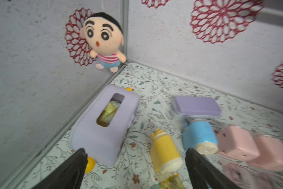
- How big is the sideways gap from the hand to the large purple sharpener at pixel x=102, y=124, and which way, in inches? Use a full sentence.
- The lateral offset of the large purple sharpener at pixel x=102, y=124 from the gripper fingertips is 3.3 inches to the left.
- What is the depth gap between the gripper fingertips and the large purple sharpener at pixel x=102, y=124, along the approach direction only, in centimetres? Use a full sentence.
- The fingertips would come level with the large purple sharpener at pixel x=102, y=124 after a forward move of 12.4 centimetres.
